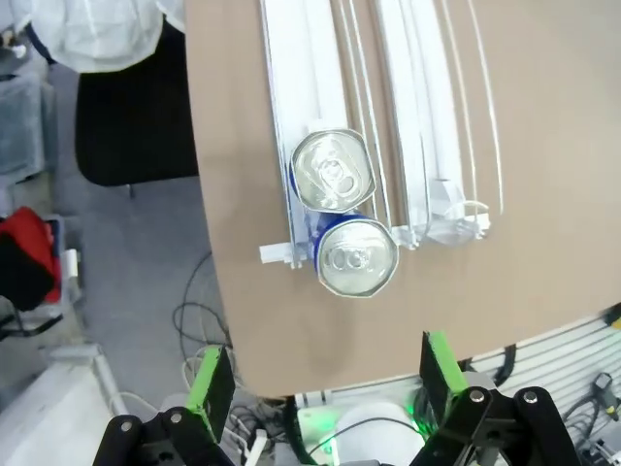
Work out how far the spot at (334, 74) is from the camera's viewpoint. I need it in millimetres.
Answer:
I'd estimate 311 mm.
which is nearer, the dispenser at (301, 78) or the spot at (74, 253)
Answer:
The dispenser at (301, 78) is nearer the lens.
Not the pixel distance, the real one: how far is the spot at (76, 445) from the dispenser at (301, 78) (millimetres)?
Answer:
Around 1506 mm, point to point.
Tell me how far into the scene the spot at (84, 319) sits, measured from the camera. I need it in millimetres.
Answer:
The spot at (84, 319) sits about 1270 mm away.
